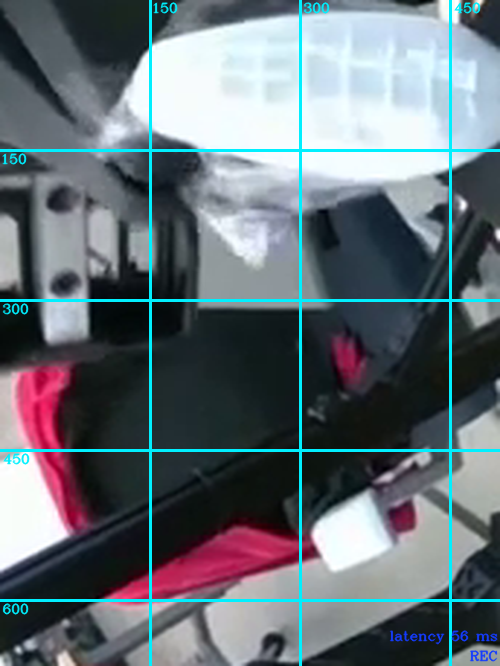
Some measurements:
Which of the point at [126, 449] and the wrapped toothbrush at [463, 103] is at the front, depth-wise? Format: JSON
{"answer": "wrapped toothbrush at [463, 103]"}

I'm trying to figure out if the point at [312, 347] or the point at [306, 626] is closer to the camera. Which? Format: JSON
{"answer": "point at [312, 347]"}

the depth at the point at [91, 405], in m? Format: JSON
{"answer_m": 1.82}

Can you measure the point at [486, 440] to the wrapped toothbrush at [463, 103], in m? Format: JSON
{"answer_m": 2.42}

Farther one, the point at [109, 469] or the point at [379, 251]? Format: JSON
{"answer": "point at [109, 469]"}

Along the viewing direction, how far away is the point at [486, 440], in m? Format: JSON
{"answer_m": 2.41}

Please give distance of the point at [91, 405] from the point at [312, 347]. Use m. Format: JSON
{"answer_m": 0.43}

